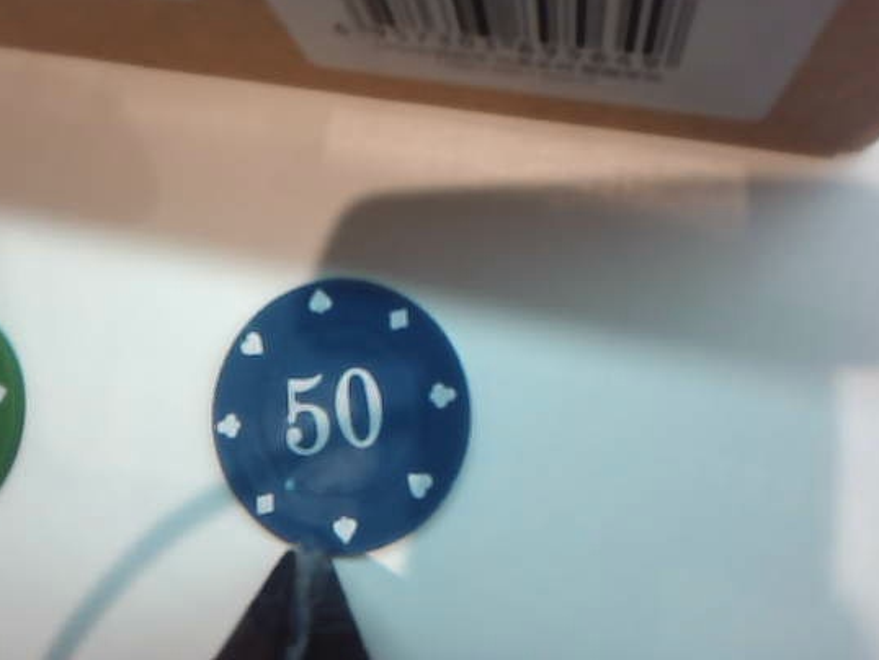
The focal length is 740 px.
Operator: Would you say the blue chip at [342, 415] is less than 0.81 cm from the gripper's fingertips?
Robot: No.
